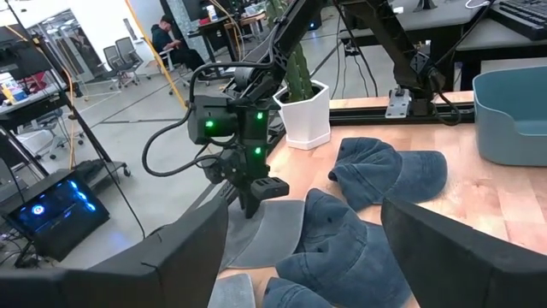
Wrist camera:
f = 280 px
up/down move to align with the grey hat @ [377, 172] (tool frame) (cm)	down by 14.7
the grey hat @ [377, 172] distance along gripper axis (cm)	37.8
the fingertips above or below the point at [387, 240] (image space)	above
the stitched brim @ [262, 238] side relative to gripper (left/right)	left
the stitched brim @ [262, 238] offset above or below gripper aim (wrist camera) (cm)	down by 23.2
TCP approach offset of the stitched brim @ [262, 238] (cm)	29.4
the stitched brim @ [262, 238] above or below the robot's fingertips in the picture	below
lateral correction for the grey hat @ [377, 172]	right
